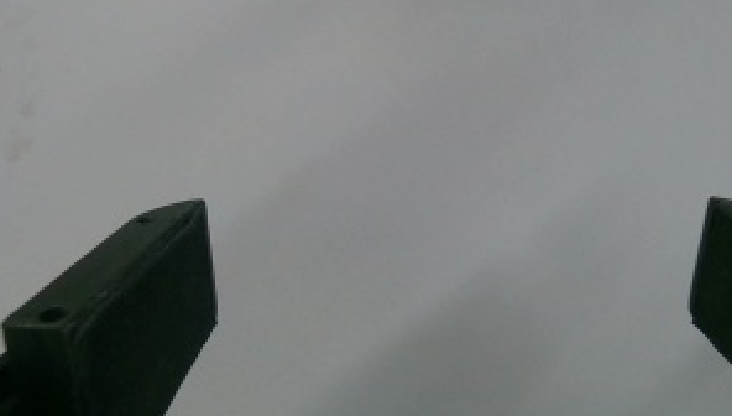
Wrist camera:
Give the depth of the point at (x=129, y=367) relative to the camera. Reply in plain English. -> That's 7.2 centimeters.
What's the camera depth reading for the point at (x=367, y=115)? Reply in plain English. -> Depth: 18.5 centimeters.
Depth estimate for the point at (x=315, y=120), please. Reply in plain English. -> Roughly 19.0 centimeters from the viewpoint.
